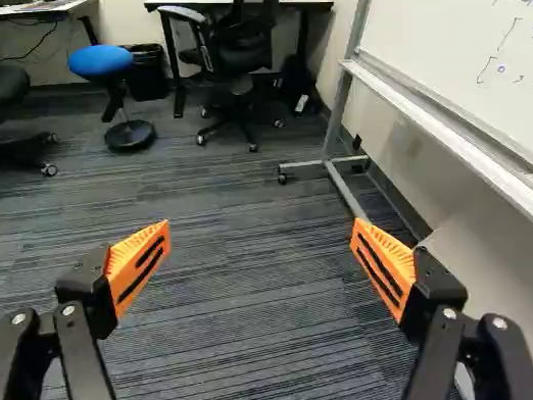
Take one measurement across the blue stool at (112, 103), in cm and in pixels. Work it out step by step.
Physical span ≈ 59.8 cm
Endpoints: (96, 46), (127, 150)
Span in pixels = √((127 − 96)² + (150 − 46)²) = 109 px
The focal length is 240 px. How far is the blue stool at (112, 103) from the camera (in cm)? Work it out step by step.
Depth = focal length × physical span ÷ span in pixels = 240 × 59.8 ÷ 109 = 131.7 cm
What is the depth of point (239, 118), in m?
1.803
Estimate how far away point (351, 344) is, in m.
0.829
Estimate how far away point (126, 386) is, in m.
0.740
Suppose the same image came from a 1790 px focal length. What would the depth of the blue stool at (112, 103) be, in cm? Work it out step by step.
Depth = focal length × physical span ÷ span in pixels = 1790 × 59.8 ÷ 109 = 982.0 cm
